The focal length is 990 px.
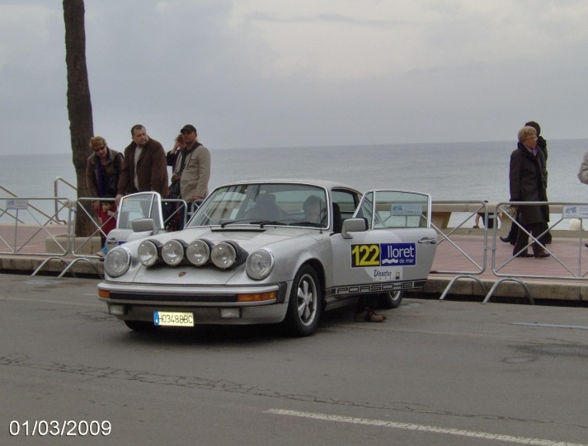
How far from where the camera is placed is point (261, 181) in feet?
34.0

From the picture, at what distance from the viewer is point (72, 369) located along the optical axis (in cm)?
781

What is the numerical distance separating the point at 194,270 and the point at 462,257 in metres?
6.87

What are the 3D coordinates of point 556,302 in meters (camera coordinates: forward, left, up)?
(11.86, -3.16, -0.95)

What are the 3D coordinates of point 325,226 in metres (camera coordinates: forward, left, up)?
(9.83, -0.31, -0.03)

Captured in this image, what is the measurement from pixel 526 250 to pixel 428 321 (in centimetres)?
481

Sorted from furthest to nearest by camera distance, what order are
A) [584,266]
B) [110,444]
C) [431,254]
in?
[584,266], [431,254], [110,444]

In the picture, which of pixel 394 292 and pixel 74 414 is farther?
pixel 394 292

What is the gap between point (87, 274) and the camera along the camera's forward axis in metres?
15.2

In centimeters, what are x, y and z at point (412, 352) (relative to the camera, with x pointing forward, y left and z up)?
(849, -102, -112)

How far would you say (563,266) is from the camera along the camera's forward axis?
12.6 meters

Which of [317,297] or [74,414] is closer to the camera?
[74,414]

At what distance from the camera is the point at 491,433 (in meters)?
5.85

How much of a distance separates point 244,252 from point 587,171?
206 inches

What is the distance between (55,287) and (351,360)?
268 inches

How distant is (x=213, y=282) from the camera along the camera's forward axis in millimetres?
8663

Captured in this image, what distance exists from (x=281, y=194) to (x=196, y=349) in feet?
7.17

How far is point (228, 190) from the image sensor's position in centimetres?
1050

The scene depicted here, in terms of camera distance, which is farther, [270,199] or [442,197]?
[442,197]

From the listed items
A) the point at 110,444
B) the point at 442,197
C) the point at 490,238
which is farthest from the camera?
the point at 442,197

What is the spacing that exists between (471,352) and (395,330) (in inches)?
52.4

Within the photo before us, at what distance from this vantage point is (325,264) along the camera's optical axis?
31.2ft

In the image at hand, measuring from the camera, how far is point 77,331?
9696mm
